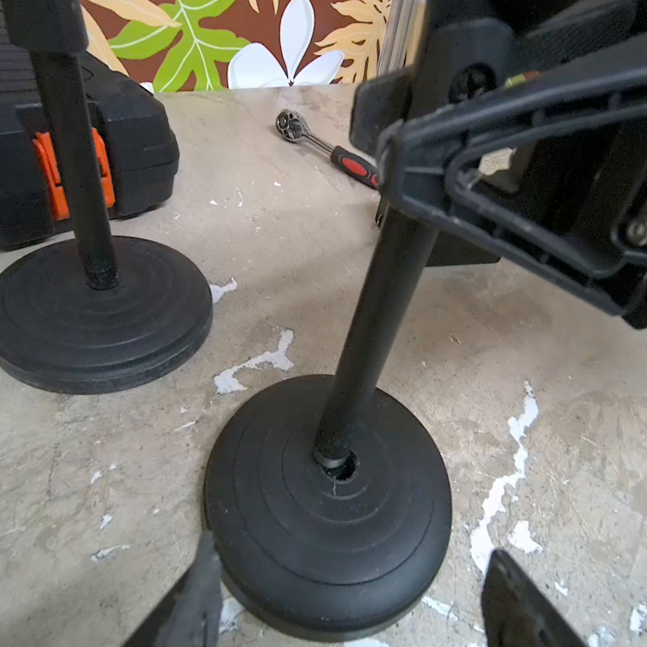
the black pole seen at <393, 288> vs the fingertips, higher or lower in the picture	higher
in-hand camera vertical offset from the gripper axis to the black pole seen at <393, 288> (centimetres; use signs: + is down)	-4.3
